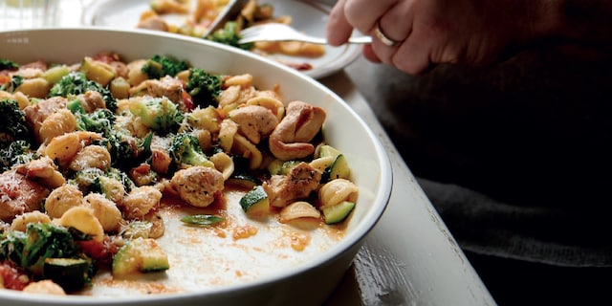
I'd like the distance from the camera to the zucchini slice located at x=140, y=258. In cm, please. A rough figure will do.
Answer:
57 cm
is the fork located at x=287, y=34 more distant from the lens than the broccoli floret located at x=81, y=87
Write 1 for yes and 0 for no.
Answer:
1
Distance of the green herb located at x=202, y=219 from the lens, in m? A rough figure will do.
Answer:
0.62 m
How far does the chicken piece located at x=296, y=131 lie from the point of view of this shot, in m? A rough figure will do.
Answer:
0.69 m
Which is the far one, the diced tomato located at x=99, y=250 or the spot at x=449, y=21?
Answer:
the spot at x=449, y=21
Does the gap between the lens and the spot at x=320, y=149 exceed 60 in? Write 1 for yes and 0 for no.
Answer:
0
